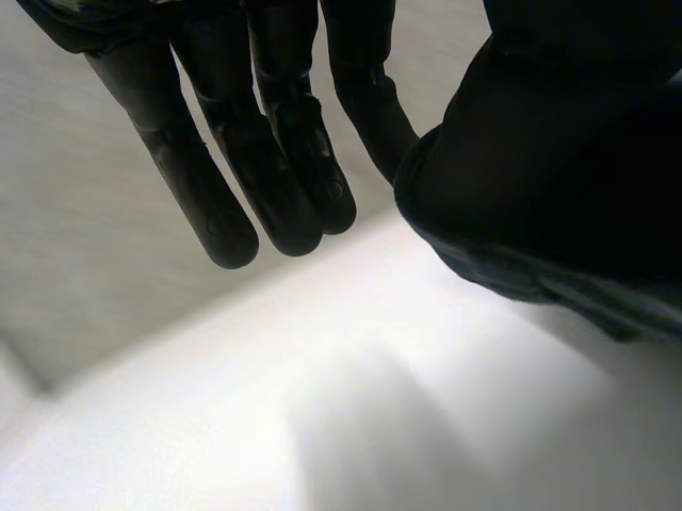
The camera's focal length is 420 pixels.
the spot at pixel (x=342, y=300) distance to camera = 46 centimeters
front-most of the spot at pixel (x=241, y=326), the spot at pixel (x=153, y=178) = the spot at pixel (x=241, y=326)
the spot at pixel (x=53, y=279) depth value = 61 centimeters
